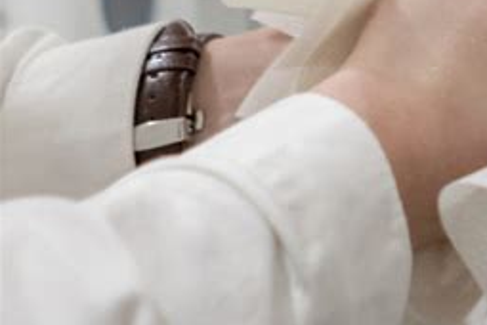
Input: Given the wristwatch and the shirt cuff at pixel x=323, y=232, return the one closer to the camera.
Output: the shirt cuff
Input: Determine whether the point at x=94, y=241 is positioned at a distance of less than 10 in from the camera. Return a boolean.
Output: false
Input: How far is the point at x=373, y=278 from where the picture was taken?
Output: ~37.8 in
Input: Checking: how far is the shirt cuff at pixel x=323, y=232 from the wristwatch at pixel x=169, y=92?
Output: ~7.9 in
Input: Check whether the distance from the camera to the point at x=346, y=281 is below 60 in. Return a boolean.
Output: true
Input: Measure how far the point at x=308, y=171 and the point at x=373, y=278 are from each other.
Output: ~1.7 in
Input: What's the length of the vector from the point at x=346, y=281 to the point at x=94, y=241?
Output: ~3.5 in
